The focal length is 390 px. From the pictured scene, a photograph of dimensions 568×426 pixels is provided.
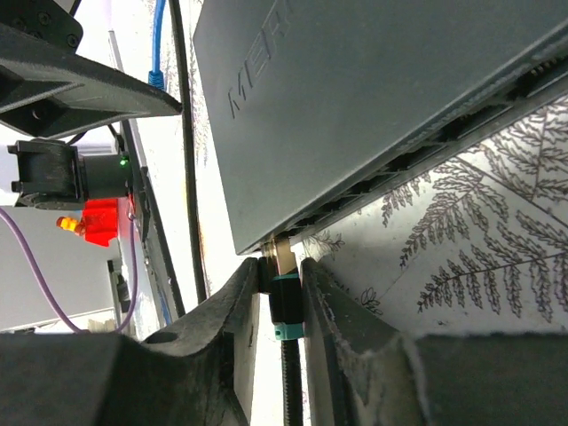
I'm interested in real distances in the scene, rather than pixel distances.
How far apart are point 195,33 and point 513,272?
0.152m

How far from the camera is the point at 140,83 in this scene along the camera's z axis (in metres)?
0.139

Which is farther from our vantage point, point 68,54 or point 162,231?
point 162,231

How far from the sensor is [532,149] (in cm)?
7.3

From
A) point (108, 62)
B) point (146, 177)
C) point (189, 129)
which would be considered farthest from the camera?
point (108, 62)

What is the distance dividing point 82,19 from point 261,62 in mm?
712

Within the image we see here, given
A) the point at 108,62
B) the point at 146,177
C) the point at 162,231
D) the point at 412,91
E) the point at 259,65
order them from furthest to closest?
1. the point at 108,62
2. the point at 146,177
3. the point at 162,231
4. the point at 259,65
5. the point at 412,91

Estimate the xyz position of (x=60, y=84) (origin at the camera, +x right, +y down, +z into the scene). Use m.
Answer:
(-0.084, -0.048, 0.144)

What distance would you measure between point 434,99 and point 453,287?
5.0 cm

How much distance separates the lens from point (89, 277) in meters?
2.082

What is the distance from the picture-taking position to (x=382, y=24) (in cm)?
7.4

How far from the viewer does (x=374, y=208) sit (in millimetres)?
115

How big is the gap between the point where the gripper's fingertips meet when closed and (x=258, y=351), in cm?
8.7

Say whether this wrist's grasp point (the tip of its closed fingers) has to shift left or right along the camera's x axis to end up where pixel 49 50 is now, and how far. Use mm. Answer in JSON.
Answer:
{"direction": "left", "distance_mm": 80}

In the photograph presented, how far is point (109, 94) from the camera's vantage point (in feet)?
0.476

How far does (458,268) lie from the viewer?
0.091 metres

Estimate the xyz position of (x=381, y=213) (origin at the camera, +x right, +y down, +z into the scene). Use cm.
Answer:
(2.9, 0.0, 11.3)

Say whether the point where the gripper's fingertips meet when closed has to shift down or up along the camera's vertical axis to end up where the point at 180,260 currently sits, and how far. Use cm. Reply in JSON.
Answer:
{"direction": "down", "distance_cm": 2.5}

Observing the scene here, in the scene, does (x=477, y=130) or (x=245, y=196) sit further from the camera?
(x=245, y=196)

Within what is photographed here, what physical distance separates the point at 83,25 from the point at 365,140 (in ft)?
2.516

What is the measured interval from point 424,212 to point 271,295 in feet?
0.206

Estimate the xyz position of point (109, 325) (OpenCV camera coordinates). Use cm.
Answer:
(-103.1, 66.4, 224.8)

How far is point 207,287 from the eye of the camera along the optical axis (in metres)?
0.294

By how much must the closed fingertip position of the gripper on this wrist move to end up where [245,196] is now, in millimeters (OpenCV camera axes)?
(-13, -26, -14)

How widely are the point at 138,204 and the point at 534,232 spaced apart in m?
0.506

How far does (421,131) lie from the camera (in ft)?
0.227
